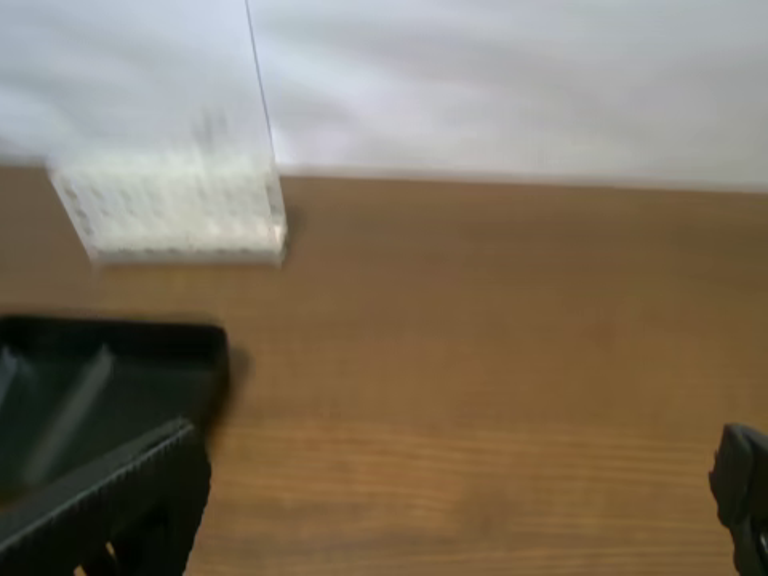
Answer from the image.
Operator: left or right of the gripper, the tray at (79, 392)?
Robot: left
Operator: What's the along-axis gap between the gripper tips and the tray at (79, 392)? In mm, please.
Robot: about 211 mm
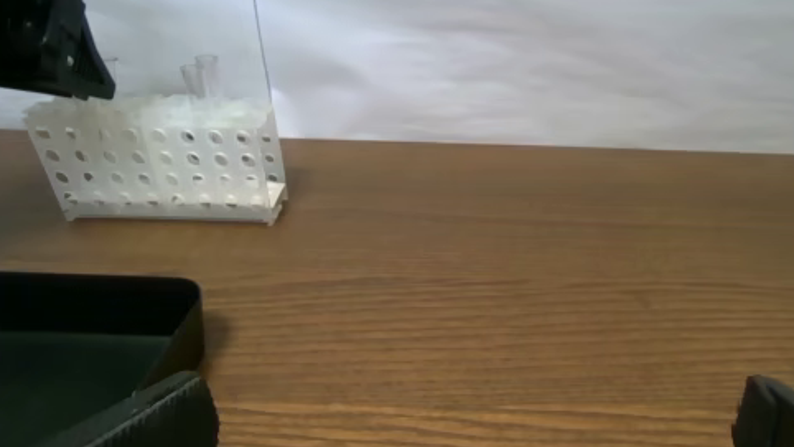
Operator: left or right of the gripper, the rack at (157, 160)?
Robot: left
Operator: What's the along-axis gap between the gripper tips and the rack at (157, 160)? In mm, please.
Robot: about 331 mm
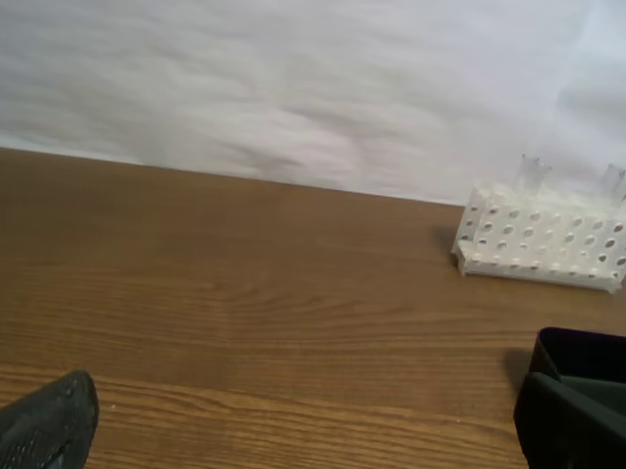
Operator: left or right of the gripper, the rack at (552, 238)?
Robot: right
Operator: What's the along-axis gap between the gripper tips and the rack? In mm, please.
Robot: about 345 mm
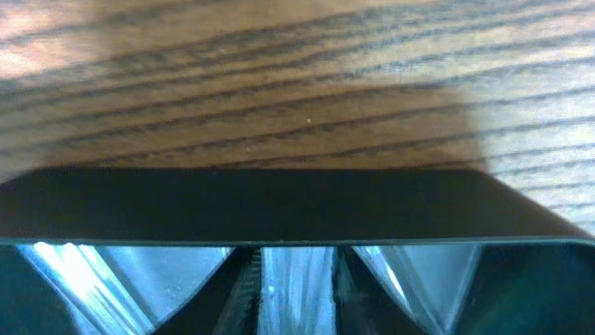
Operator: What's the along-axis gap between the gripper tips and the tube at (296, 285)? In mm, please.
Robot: about 21 mm
